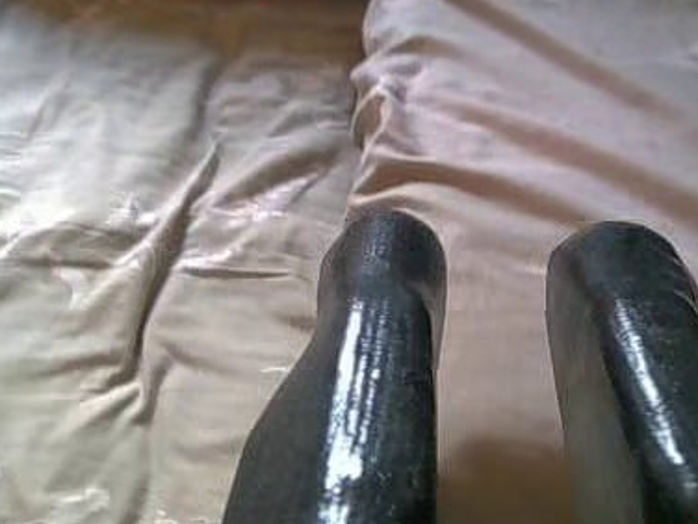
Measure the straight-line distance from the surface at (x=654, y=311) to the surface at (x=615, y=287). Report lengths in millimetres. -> Around 7mm
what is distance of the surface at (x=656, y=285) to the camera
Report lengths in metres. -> Around 0.077m
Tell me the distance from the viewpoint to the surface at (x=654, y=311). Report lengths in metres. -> Around 0.073m
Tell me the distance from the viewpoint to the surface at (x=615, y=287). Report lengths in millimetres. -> Around 79mm
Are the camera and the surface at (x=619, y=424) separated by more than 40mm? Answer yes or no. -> Yes
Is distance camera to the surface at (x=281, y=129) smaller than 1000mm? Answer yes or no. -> Yes
